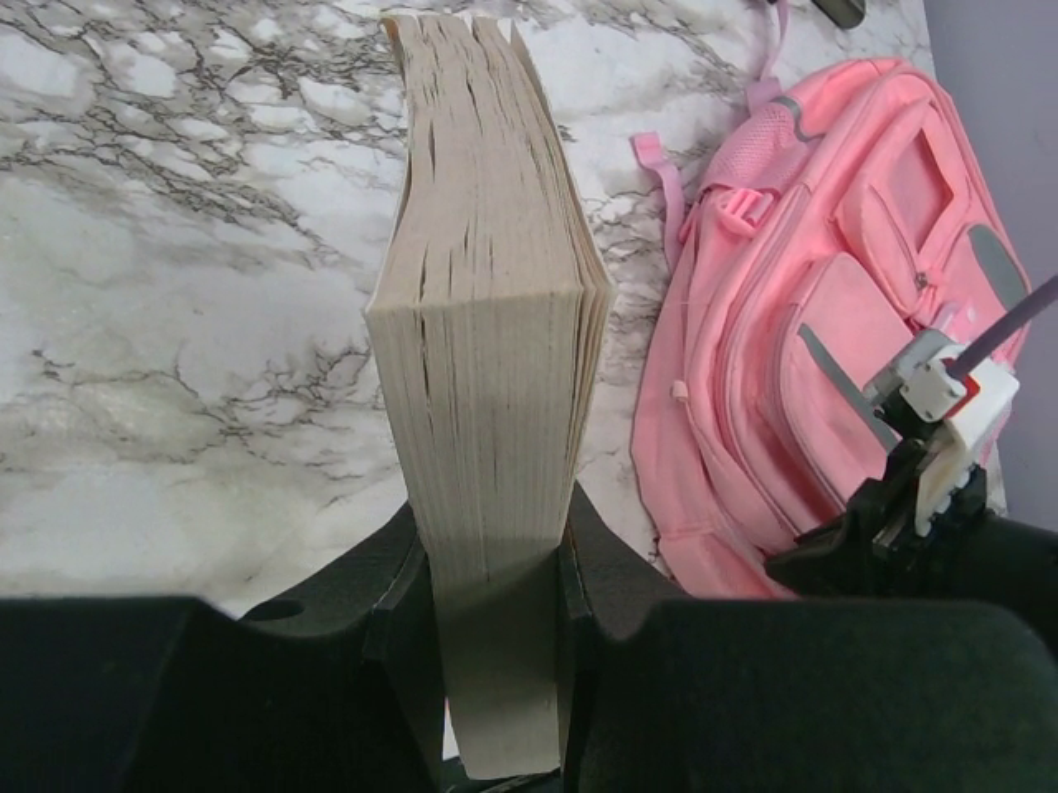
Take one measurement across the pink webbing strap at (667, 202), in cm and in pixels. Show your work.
Actual size: about 8.9 cm
Edges: (648, 133), (680, 244)
Apparent size = sqrt((680 - 648)^2 + (244 - 133)^2) = 116 px
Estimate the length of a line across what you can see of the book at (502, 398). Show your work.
Actual size: about 2.7 cm
Edges: (384, 391), (588, 404)
Apparent size = sqrt((588 - 384)^2 + (404 - 391)^2) = 204 px
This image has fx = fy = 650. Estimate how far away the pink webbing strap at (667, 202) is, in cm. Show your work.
Depth = focal length * actual size / apparent size = 650 * 8.9 / 116 = 49.9 cm
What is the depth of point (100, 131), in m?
0.299
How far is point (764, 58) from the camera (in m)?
0.586
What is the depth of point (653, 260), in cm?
47.6
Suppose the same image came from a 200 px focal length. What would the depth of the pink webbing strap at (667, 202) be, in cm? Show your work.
Depth = focal length * actual size / apparent size = 200 * 8.9 / 116 = 15.3 cm
